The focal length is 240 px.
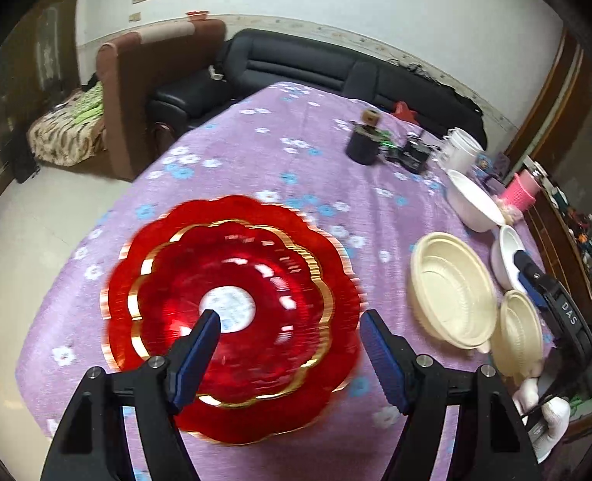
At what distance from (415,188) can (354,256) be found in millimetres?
222

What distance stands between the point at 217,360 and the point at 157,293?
0.077 metres

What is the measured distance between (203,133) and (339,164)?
0.749ft

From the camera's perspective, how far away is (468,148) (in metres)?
0.399

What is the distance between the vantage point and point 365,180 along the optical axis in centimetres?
35.7

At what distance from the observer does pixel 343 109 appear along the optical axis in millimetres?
539

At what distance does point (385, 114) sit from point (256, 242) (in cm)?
58.2

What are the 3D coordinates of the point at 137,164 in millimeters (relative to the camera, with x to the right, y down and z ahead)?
(-944, -468, 1137)

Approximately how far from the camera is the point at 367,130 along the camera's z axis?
1.204ft

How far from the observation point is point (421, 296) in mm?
198

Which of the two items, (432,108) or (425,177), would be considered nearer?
(425,177)

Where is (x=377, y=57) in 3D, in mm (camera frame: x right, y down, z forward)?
(545, -1224, 1156)

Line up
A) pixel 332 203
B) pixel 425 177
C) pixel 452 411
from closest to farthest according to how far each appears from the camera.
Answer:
1. pixel 452 411
2. pixel 332 203
3. pixel 425 177

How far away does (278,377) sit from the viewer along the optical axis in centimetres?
15.6

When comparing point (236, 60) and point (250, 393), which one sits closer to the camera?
point (250, 393)

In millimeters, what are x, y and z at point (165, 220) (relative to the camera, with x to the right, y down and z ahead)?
(-116, -19, 188)

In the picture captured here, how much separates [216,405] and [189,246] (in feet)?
0.451

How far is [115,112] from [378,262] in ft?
4.337

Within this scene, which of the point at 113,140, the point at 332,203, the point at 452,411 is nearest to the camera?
the point at 452,411

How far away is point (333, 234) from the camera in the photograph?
27.7 cm

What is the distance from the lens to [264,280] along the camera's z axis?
0.696 feet

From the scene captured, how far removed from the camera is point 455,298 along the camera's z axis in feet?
0.855

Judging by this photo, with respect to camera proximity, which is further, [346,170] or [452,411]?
[346,170]
